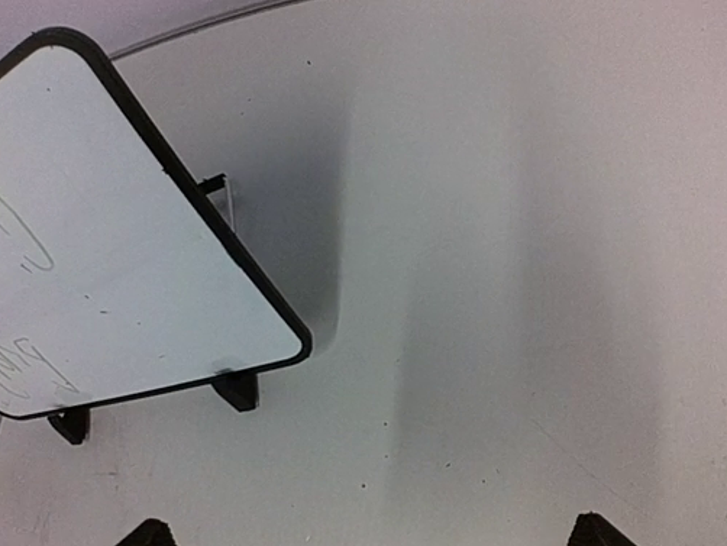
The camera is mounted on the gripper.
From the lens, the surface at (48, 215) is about 0.190 m away.
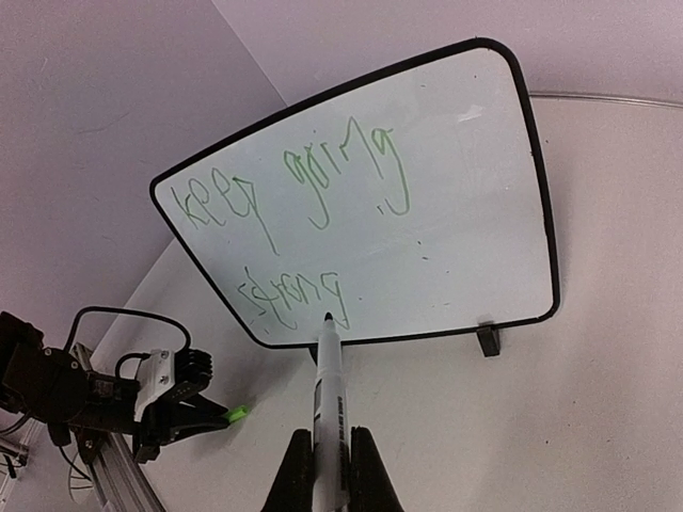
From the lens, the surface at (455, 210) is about 0.221 m away.
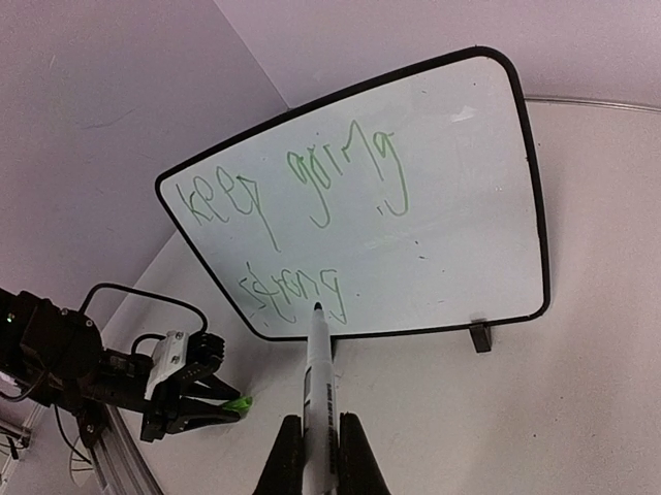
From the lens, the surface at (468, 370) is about 0.274 m away.
